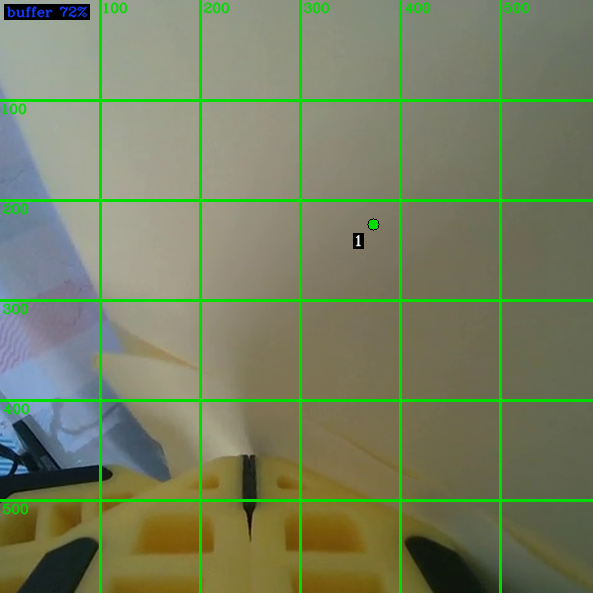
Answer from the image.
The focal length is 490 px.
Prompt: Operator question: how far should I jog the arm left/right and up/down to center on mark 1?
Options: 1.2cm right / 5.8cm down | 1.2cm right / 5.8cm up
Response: 1.2cm right / 5.8cm up

